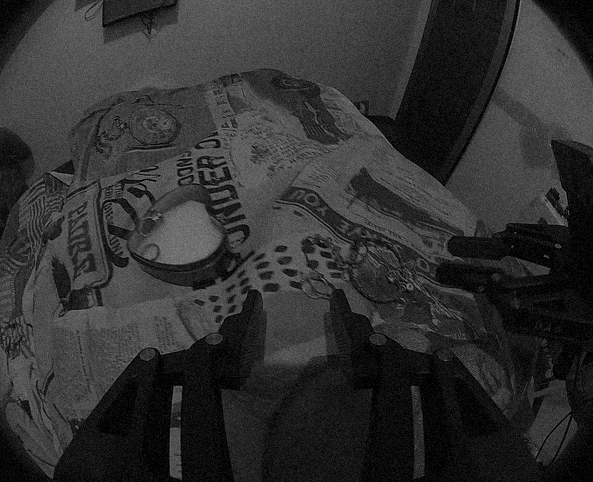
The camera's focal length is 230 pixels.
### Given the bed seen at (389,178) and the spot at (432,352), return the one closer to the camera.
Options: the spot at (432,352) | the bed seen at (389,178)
the spot at (432,352)

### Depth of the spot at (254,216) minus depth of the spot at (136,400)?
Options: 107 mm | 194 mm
194 mm

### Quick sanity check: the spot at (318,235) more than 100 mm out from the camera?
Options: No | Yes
Yes

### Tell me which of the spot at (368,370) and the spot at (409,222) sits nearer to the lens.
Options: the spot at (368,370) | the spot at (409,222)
the spot at (368,370)

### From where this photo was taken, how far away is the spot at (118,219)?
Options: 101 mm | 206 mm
206 mm

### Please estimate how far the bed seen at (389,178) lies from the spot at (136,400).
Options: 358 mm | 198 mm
358 mm

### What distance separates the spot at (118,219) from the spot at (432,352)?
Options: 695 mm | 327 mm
327 mm

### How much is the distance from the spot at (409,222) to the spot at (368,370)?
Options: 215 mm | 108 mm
215 mm

